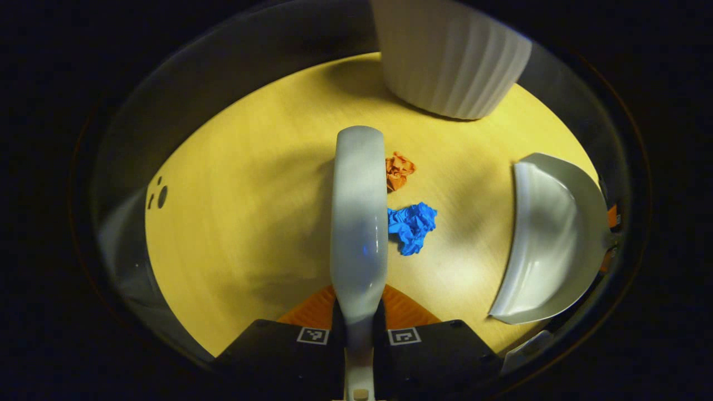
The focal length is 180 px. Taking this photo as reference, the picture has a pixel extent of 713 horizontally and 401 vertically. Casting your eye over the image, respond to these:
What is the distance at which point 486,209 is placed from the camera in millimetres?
150

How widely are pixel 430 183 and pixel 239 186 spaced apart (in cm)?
20.8

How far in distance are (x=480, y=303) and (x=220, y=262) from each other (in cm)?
29.7

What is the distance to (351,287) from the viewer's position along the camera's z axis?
0.086m

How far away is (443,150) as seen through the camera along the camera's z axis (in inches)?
6.68

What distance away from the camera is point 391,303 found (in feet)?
0.295

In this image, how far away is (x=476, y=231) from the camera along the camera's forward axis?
0.146 metres

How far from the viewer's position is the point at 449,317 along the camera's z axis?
12.6cm

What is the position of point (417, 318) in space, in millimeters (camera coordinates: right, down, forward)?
(33, 70, 73)

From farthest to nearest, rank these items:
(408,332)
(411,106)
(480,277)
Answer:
(411,106), (480,277), (408,332)

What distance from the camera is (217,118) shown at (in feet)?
0.671

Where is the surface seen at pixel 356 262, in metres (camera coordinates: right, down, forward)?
(0.000, 0.035, 0.090)

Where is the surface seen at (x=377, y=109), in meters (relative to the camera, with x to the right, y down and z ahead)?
(0.026, -0.130, 0.189)

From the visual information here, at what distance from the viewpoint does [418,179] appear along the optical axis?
16.2 centimetres

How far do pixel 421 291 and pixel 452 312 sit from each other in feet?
0.163

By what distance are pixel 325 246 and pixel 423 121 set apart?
19.1 centimetres

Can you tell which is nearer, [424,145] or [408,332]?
[408,332]

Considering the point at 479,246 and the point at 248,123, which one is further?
the point at 248,123

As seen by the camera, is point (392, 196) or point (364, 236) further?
point (392, 196)

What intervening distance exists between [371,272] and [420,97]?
0.202 meters

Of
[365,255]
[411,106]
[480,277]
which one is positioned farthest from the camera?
[411,106]

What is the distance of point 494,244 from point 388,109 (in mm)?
213

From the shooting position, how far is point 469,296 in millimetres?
130
